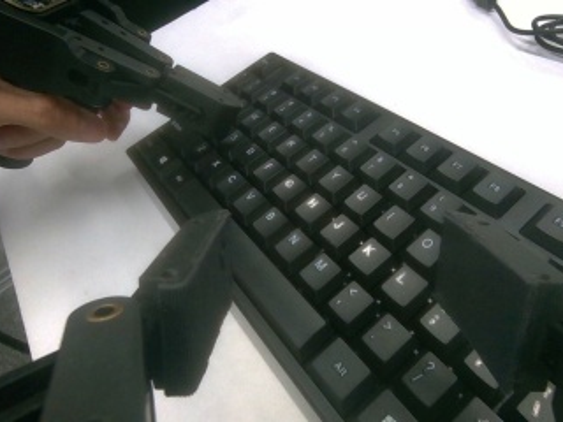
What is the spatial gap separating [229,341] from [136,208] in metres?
0.12

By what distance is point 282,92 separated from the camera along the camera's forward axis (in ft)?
0.80

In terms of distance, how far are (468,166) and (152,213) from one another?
17.8cm

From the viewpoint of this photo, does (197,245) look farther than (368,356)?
No

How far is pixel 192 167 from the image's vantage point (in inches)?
9.03

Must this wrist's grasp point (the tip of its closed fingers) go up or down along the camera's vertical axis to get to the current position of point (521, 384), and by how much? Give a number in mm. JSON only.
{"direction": "down", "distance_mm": 26}

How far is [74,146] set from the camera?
307mm

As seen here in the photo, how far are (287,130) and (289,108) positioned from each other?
0.065 feet

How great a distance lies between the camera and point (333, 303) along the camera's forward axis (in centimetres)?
14.8

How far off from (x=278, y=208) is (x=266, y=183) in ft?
0.05

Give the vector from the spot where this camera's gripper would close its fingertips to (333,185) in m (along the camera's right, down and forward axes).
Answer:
(0.011, -0.019, 0.072)

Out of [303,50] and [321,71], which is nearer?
[321,71]

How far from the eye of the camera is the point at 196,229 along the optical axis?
0.09 metres

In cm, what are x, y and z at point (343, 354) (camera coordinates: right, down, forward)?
(2.3, 5.2, 13.7)

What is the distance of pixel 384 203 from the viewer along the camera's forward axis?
0.17 m

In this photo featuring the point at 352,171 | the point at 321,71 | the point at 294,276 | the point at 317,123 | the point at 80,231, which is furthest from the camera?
the point at 321,71

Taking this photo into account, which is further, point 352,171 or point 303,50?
point 303,50

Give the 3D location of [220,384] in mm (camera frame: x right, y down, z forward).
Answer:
(-25, 73, 162)

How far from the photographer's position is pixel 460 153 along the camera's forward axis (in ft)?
0.57

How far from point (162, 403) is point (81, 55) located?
15.9 cm

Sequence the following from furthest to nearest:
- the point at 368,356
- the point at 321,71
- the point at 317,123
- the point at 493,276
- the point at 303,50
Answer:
1. the point at 303,50
2. the point at 321,71
3. the point at 317,123
4. the point at 368,356
5. the point at 493,276

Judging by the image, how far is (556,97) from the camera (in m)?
0.21

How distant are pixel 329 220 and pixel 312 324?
0.05 meters

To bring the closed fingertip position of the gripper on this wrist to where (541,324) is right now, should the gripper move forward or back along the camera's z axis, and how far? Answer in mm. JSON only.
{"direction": "back", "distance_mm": 47}

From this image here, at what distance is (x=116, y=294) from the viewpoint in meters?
0.21

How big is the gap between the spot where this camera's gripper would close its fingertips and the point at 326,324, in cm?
5.0

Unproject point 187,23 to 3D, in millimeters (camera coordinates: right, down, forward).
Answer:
(-97, -195, 401)
